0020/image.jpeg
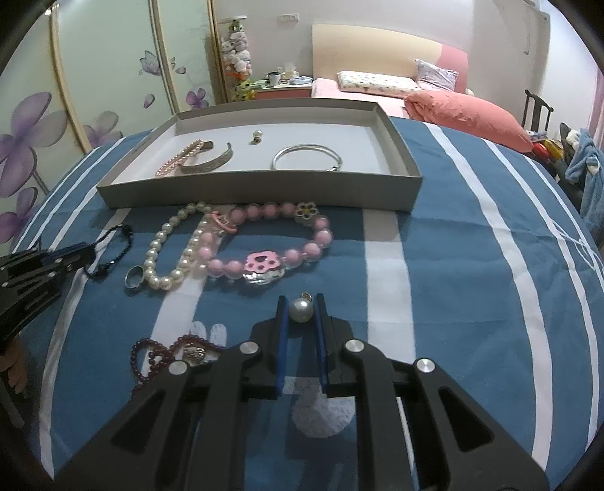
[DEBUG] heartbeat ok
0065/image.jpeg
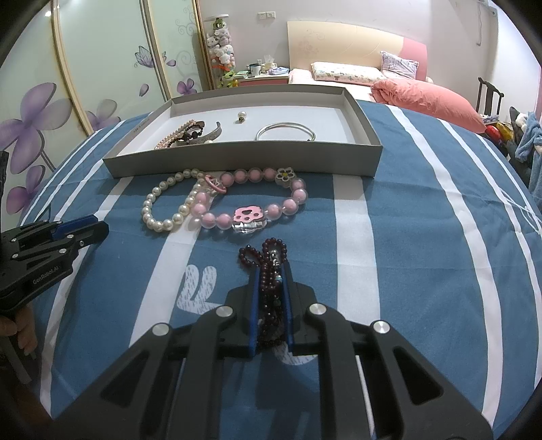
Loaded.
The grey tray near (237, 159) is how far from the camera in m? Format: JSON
{"estimate_m": 0.186}
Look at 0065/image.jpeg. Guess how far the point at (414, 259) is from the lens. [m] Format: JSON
{"estimate_m": 0.124}
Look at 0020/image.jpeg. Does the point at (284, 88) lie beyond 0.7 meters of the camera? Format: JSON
{"estimate": true}
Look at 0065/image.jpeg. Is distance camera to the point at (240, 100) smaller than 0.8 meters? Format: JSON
{"estimate": true}
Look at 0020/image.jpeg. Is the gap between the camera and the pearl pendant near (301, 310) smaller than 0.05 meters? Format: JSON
{"estimate": false}
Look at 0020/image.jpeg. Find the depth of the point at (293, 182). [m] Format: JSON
{"estimate_m": 0.164}
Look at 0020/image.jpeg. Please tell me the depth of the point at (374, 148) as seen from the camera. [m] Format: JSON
{"estimate_m": 0.245}
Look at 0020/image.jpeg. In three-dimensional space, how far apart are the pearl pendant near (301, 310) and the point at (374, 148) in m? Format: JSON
{"estimate_m": 0.212}
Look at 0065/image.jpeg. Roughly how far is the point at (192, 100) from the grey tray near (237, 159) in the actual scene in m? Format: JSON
{"estimate_m": 0.248}
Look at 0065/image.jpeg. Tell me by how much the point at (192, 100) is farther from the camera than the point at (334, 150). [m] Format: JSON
{"estimate_m": 0.161}
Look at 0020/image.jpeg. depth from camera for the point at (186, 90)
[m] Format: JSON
{"estimate_m": 1.279}
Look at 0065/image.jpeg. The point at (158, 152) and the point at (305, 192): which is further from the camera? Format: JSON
{"estimate": "point at (158, 152)"}
